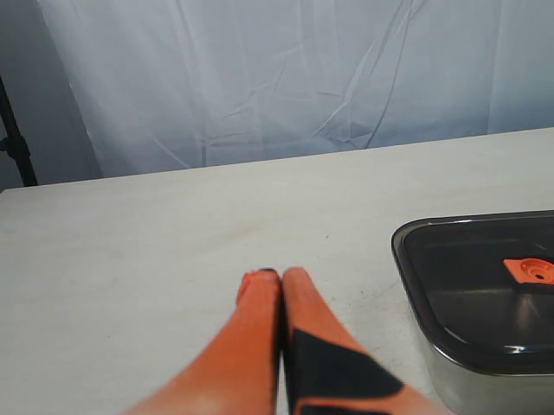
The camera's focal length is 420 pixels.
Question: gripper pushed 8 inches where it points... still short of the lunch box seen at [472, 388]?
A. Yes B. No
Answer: B

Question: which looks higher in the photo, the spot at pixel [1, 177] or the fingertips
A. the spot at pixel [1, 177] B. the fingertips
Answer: A

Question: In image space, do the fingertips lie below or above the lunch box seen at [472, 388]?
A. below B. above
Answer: B

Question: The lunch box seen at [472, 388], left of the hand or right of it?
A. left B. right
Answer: B

